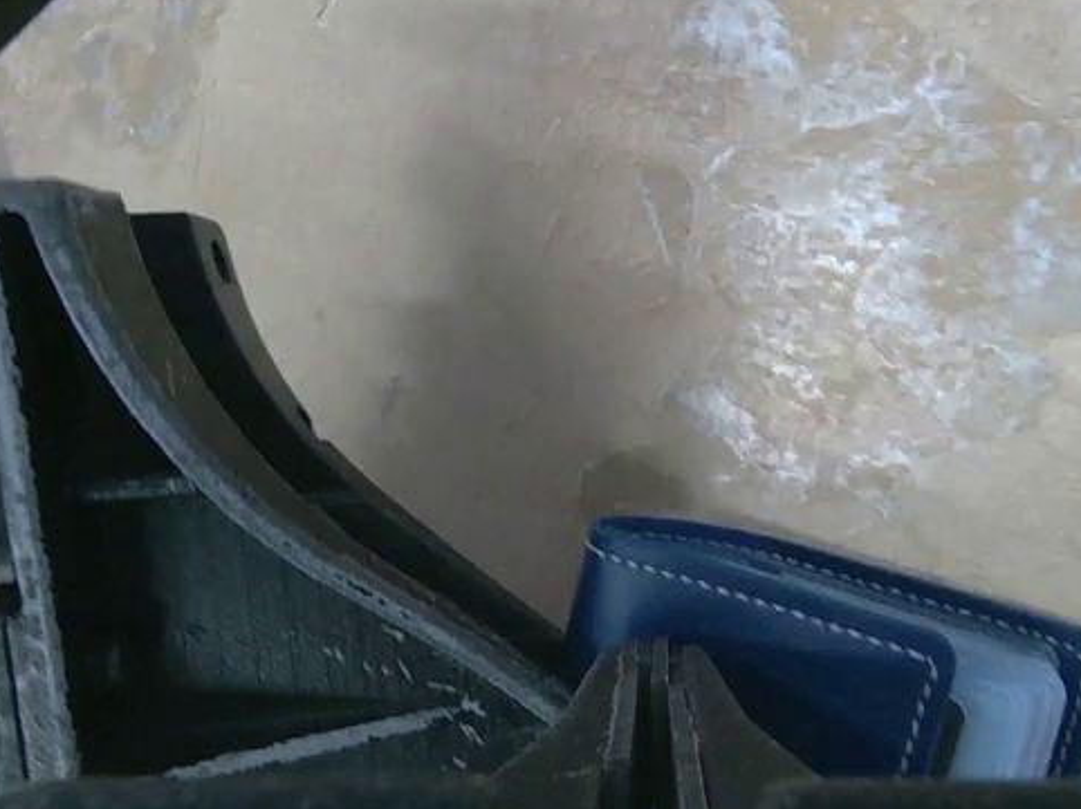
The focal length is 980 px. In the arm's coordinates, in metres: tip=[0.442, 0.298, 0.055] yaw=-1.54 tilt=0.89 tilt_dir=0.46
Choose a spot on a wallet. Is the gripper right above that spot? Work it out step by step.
Wallet: at (904, 677)
Where the gripper would land: (748, 650)
Error right in the picture ≈ 0.036 m
Error up in the picture ≈ 0.003 m
Picture right, in the arm's axes = (cos(yaw), sin(yaw)) = (cos(-1.54), sin(-1.54)) = (0.031, -1.000)
Picture up, in the arm's axes = (-sin(yaw), cos(yaw)) = (1.000, 0.031)
Move = error right · picture right + error up · picture up = 0.036 · (0.031, -1.000) + 0.003 · (1.000, 0.031) = (0.004, -0.036) m
Target = tip + move = (0.442, 0.298) + (0.004, -0.036) = (0.446, 0.262) m
Distance to move = √(0.004² + (-0.036)²) = 0.036 m
Lined up (within 0.02 m)? 0.036 ≥ 0.02, so no
